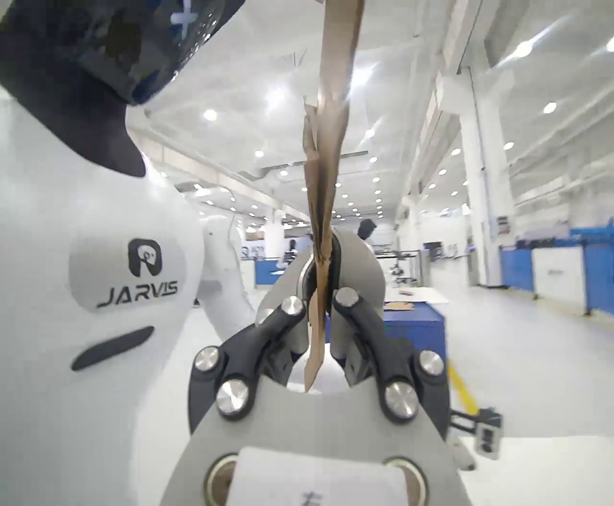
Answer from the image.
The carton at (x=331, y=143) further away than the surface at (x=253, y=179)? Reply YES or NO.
NO
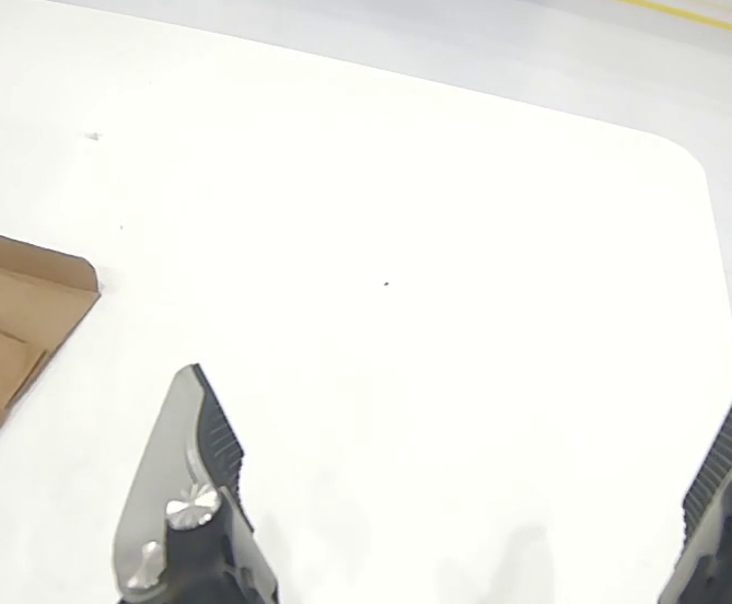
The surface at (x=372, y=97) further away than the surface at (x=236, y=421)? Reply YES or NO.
YES
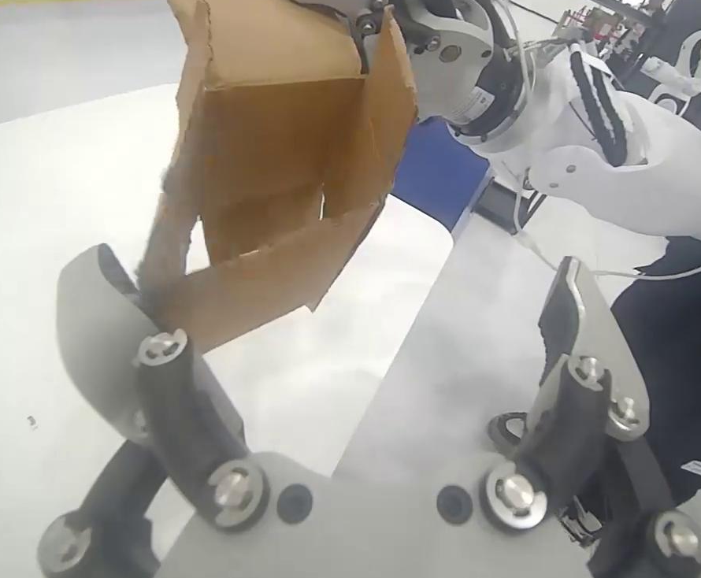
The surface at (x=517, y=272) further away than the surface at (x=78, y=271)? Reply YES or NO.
YES
